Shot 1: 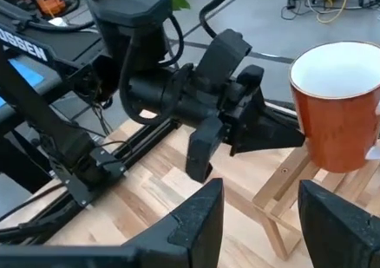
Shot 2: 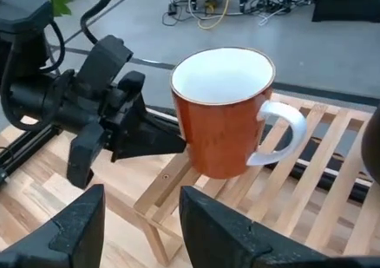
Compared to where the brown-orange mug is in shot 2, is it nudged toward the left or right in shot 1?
right
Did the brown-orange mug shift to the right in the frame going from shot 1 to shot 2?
no
